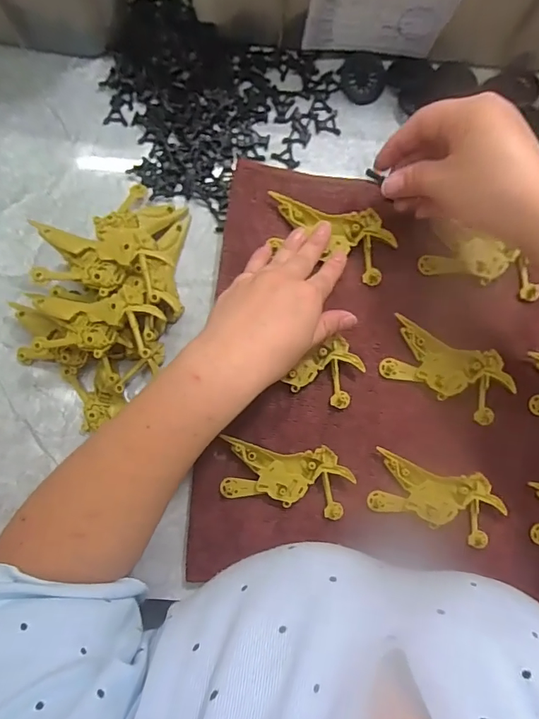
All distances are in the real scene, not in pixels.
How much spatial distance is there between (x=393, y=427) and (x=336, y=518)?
0.09 metres

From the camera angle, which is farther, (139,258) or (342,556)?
(139,258)

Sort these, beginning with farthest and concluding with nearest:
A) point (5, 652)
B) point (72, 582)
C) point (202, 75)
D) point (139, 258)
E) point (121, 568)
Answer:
point (202, 75) → point (139, 258) → point (121, 568) → point (72, 582) → point (5, 652)

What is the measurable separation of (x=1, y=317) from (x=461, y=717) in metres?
0.42

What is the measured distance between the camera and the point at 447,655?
22.5 centimetres

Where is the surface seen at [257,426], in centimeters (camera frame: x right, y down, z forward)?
(-1.0, 5.7, 36.7)

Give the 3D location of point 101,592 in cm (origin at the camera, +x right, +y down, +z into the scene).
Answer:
(-11.0, 15.3, 27.3)

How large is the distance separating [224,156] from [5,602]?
1.235ft

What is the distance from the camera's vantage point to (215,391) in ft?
0.91

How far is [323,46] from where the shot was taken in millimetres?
435

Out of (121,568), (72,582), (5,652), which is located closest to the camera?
(5,652)

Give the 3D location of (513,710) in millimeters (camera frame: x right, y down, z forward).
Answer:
(118, 169, 200)

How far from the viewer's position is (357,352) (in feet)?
1.26

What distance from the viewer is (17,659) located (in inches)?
8.42

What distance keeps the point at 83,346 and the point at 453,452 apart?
0.978ft

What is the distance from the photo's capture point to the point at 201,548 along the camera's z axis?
0.34 metres

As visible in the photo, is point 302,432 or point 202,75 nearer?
point 302,432

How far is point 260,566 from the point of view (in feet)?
0.95

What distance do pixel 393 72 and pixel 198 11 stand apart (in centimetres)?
17.0

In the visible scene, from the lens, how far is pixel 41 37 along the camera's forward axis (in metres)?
0.41

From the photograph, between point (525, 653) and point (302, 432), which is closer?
point (525, 653)

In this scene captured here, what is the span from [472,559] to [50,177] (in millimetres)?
470

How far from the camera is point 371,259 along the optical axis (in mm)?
399
